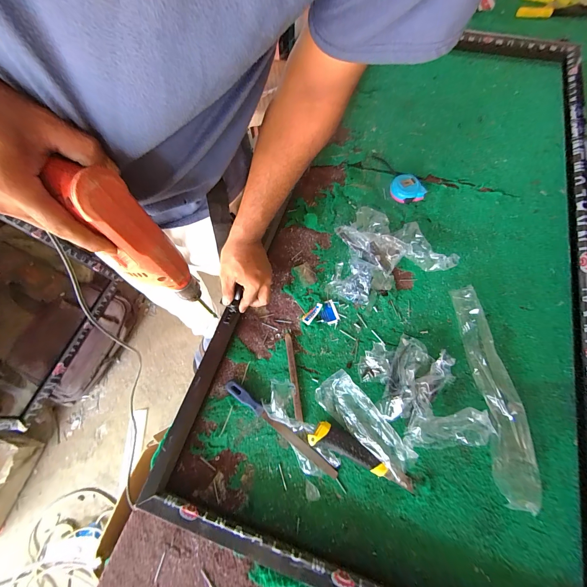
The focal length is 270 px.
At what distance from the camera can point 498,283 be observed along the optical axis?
22.03 inches

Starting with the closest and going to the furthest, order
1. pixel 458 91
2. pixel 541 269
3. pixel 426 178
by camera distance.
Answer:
1. pixel 541 269
2. pixel 426 178
3. pixel 458 91

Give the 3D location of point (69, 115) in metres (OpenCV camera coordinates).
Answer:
(-0.178, -0.142, 0.218)

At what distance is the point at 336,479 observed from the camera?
0.441 metres

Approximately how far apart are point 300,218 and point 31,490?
140.3 cm

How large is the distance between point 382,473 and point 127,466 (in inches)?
41.38

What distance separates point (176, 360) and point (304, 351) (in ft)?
2.845

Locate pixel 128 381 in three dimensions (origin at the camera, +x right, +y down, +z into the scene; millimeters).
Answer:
(-695, 369, 1152)

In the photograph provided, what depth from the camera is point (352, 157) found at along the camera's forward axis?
2.298 feet

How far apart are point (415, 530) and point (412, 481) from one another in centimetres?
6.4

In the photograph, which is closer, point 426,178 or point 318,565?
point 318,565

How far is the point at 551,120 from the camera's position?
707 millimetres

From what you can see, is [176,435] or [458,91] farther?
[458,91]

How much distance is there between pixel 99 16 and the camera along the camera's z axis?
15.5 cm

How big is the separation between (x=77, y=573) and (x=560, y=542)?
53.08 inches

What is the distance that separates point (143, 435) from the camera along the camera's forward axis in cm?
109.2

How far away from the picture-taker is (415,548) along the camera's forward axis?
1.326 feet

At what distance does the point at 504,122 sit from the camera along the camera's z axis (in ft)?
2.357

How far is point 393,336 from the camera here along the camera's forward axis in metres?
0.522

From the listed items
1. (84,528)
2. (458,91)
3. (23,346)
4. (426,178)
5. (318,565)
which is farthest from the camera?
(23,346)

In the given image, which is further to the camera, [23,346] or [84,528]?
[23,346]

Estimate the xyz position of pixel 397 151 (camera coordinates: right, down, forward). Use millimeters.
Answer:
(271, -369, 714)

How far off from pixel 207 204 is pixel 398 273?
1.305 feet
